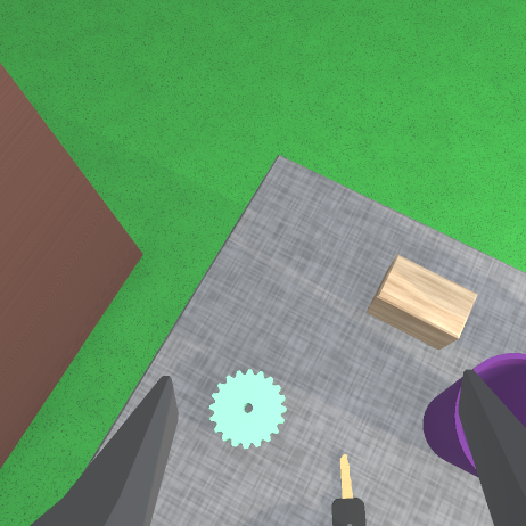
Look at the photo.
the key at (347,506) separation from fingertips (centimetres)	22.1
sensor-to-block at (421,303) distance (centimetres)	33.4
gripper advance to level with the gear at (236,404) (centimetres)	14.1
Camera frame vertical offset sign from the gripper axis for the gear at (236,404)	down
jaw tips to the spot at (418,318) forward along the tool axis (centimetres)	16.4
